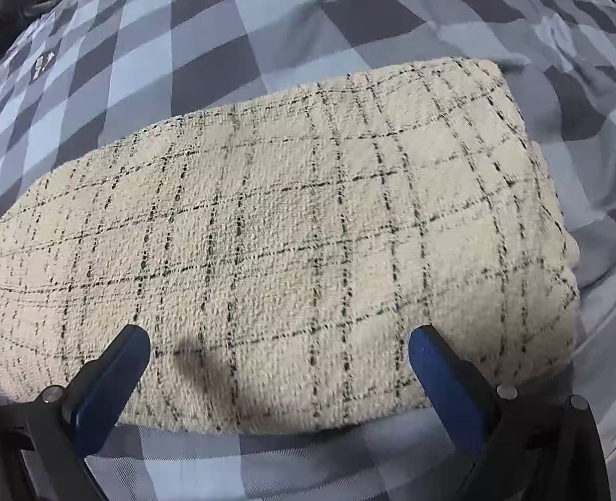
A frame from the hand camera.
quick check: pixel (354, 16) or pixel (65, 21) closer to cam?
Pixel (354, 16)
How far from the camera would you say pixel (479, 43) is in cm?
16.3 cm
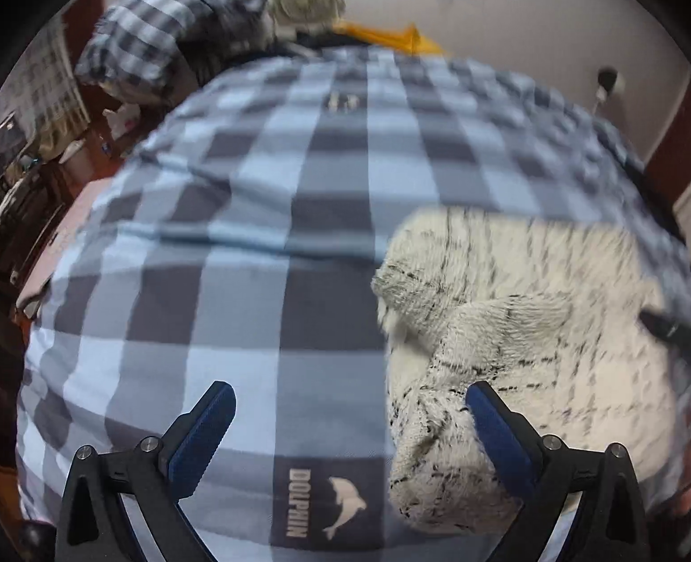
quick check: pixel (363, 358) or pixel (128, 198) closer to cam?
Pixel (363, 358)
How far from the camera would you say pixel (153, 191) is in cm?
27.5 cm
